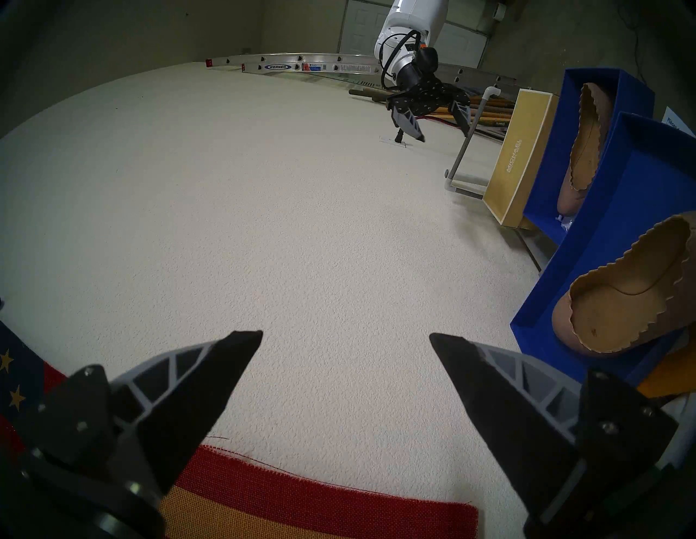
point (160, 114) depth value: 89.3 cm
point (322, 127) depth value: 104.9 cm
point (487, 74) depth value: 174.5 cm
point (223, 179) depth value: 60.4 cm
